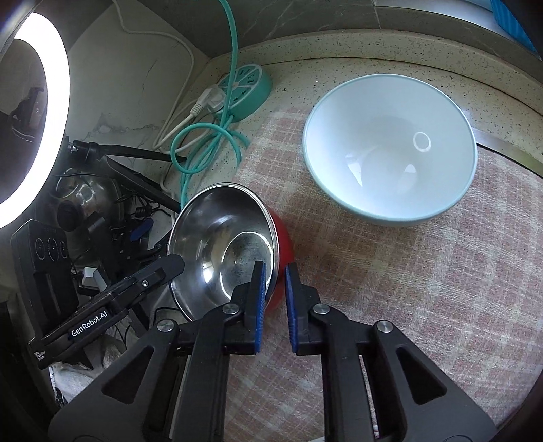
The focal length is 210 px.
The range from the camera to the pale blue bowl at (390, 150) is 12.7 cm.
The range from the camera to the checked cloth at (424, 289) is 11.2 cm.
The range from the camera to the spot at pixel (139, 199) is 39.8 cm.
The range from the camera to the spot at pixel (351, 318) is 13.4 cm.
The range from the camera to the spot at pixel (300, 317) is 7.5 cm.
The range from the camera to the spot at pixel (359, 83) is 11.9 cm.
